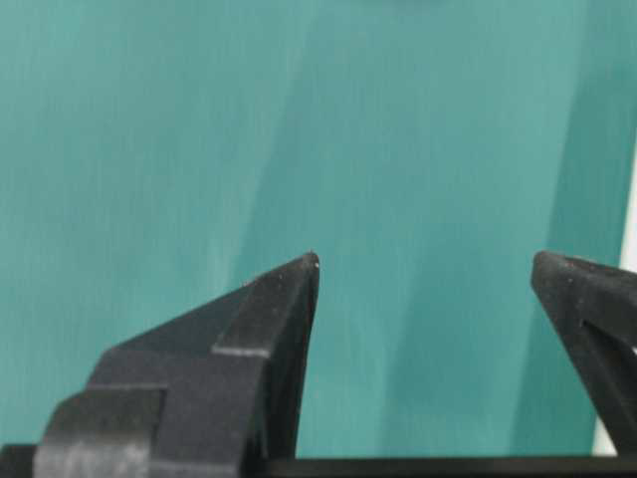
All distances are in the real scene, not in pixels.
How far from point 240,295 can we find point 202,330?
0.059 ft

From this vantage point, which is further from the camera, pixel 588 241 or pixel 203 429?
pixel 588 241

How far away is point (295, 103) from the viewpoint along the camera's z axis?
0.259 m

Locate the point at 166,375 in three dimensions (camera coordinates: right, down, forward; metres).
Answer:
(-0.019, 0.016, 0.083)

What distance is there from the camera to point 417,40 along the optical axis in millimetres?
276

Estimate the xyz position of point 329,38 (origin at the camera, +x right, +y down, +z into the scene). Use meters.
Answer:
(0.006, -0.087, 0.267)

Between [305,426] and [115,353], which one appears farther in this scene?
[305,426]

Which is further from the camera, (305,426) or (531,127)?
(531,127)

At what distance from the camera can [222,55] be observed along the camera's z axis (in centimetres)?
25.6

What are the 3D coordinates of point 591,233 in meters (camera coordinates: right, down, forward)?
(0.120, -0.006, 0.279)

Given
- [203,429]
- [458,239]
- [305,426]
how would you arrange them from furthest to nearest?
1. [458,239]
2. [305,426]
3. [203,429]

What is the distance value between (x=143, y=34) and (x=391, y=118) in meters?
0.104

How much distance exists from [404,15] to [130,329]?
171 mm

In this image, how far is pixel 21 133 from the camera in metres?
0.233

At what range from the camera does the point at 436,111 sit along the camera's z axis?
0.895ft

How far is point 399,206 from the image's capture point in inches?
10.30

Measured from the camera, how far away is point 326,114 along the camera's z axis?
0.857ft

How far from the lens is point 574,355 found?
0.476 feet

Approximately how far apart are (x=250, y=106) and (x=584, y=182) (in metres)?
0.149

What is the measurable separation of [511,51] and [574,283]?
0.585 ft

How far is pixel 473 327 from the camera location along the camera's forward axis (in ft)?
0.852

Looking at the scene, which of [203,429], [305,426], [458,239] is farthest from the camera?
[458,239]

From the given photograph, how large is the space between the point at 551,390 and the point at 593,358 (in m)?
0.137
